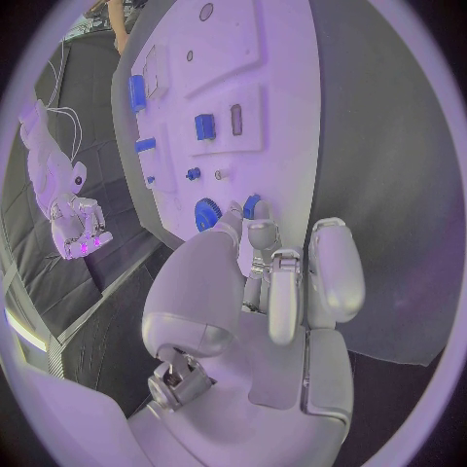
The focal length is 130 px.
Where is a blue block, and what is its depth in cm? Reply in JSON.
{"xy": [204, 124], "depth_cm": 11.8}
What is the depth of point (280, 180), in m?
0.121
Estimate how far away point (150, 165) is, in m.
0.245
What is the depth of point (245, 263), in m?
0.210
